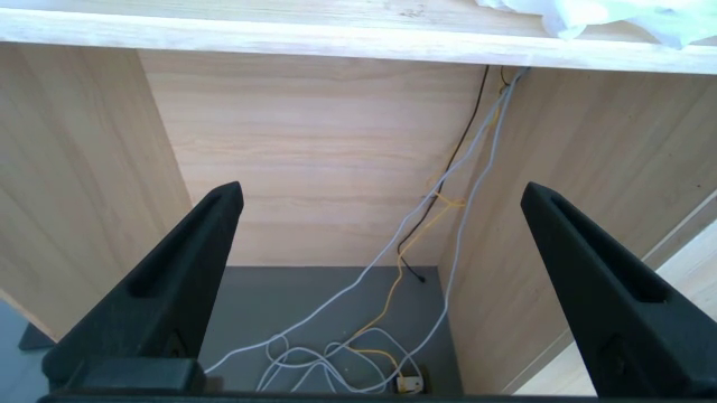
does pixel (623, 306) exceed 4 centimetres in distance from the camera
a: Yes b: No
a: Yes
Pixel (697, 109) — depth?
a: 66.6 centimetres b: 21.5 centimetres c: 37.9 centimetres d: 12.2 centimetres
c: 37.9 centimetres
Which is closer to the camera if you compare pixel (668, 361) and pixel (425, 271)?
a: pixel (668, 361) b: pixel (425, 271)
a: pixel (668, 361)
At what distance from the camera does pixel (105, 97) appear?
a: 59.0 centimetres b: 82.9 centimetres
a: 59.0 centimetres
Okay, pixel (235, 131) versus pixel (301, 306): which one's closer to the camera?
a: pixel (235, 131) b: pixel (301, 306)
a: pixel (235, 131)
How far apart are pixel (301, 306) and pixel (425, 271) in real space, point to point?
a: 115.5 centimetres b: 39.9 centimetres c: 67.9 centimetres
b: 39.9 centimetres
